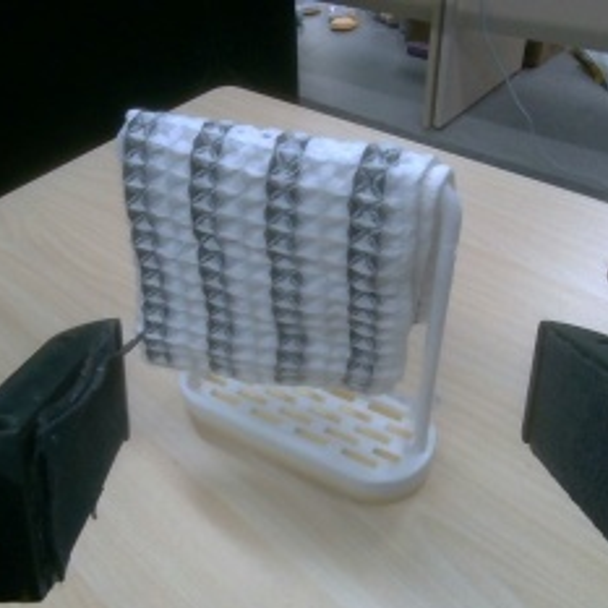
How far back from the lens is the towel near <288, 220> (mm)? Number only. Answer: 228
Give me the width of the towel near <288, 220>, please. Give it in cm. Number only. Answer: 13.7
